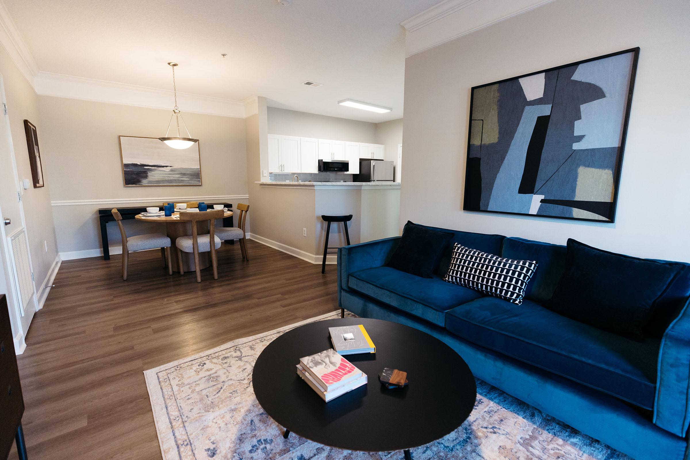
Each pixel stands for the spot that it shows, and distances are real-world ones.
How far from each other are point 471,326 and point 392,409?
33.3 inches

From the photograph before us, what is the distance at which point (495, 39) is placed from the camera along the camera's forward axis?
95.9 inches

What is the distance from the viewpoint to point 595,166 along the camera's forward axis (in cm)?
200

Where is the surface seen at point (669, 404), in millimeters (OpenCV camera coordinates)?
(1224, 657, 1184)

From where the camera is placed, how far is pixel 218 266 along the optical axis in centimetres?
445

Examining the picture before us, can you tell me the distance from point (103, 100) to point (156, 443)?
5188mm

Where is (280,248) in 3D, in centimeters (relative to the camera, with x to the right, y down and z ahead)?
(-110, 31, 535)

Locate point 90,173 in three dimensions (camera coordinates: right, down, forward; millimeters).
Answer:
(-3887, -862, 4789)

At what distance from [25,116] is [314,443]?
4610mm

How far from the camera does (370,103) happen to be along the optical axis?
5.88 metres

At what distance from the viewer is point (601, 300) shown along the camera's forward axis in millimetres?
1652

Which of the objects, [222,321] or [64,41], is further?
[64,41]

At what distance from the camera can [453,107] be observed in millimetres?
2768

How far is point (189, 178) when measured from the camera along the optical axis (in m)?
5.60

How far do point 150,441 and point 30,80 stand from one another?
16.0 feet

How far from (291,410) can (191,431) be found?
757 millimetres

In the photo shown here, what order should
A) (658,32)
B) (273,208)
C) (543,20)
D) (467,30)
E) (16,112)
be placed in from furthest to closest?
(273,208) > (16,112) > (467,30) > (543,20) > (658,32)

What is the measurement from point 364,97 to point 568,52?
12.3ft

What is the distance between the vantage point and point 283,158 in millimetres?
6246

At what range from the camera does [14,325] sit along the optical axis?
2.22 metres

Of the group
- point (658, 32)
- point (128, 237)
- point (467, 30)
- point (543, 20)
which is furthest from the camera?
point (128, 237)

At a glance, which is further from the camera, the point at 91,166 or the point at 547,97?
the point at 91,166

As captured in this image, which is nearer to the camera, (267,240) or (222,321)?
(222,321)
